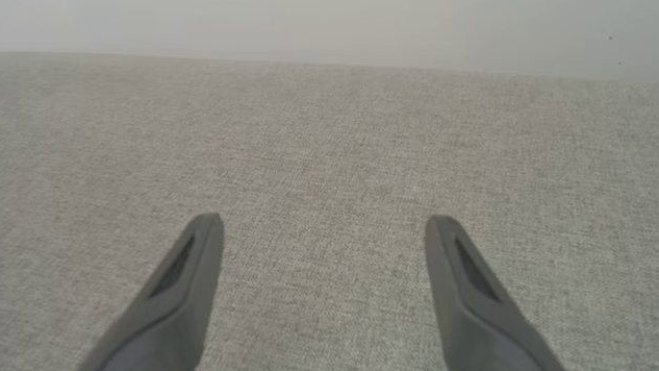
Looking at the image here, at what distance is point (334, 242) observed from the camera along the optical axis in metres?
0.188

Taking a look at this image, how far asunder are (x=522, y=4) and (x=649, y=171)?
281 mm

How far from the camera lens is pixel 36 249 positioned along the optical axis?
197mm

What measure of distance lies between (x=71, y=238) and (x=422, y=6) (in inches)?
14.66

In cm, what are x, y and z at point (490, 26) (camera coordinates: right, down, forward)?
(14.7, -14.4, 46.1)

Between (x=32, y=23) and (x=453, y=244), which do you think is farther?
(x=32, y=23)

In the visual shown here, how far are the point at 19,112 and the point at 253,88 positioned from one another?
0.466 feet

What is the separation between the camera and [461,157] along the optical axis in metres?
0.224

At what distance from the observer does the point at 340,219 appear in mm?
197

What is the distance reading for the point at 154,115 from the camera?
0.913ft

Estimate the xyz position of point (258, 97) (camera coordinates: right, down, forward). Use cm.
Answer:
(-4.0, -5.0, 28.9)

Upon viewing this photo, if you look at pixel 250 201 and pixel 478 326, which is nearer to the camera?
pixel 478 326

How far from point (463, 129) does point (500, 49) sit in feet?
0.871

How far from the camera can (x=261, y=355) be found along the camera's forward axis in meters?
0.155

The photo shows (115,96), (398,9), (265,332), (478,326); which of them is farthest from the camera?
(398,9)

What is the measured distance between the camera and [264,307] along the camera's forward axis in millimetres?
168

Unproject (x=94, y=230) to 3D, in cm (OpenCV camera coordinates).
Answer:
(-9.3, 1.8, 20.3)

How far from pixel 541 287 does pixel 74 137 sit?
0.763 ft

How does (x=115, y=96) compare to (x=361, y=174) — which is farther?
(x=115, y=96)

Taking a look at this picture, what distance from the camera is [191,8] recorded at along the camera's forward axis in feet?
1.706

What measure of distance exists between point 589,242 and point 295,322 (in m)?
0.104

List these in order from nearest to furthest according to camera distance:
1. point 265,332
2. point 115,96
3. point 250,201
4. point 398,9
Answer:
point 265,332 < point 250,201 < point 115,96 < point 398,9

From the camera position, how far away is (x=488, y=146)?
0.230 m
